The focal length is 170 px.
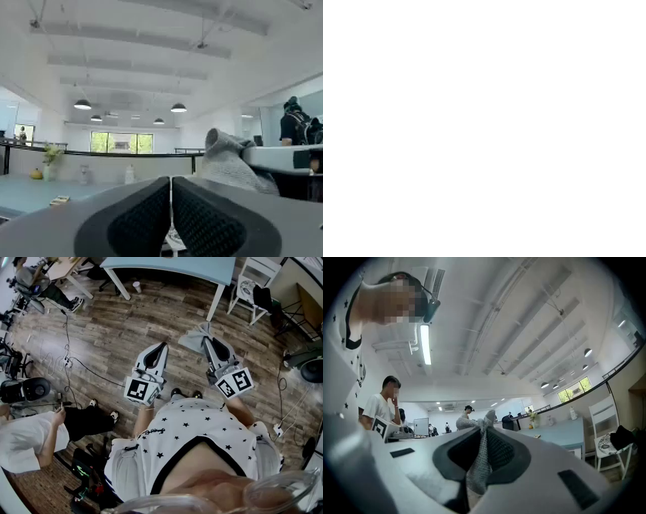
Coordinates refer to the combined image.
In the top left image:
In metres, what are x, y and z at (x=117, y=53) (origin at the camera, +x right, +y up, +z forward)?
(-1.314, 2.136, 4.438)

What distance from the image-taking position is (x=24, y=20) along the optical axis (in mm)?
2599

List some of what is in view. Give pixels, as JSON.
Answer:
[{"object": "cloth", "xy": [228, 159]}]

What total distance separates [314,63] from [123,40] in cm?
409.1

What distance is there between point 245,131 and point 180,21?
12.371 feet

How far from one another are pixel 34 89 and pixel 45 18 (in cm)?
203.4

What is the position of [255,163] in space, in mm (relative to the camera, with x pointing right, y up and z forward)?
(102, -41, 170)

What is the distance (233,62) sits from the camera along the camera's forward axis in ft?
14.640

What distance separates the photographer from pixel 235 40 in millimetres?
3631

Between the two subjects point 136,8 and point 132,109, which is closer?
point 136,8

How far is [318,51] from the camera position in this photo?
2030 mm

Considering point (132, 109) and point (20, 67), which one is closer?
point (20, 67)

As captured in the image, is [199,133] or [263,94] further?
[199,133]

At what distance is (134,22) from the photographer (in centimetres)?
324.1

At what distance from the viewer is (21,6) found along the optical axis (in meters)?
2.201

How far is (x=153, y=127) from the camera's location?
6443mm

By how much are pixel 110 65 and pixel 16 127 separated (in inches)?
151.99

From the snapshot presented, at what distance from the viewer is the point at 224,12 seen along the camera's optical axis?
2.631 m
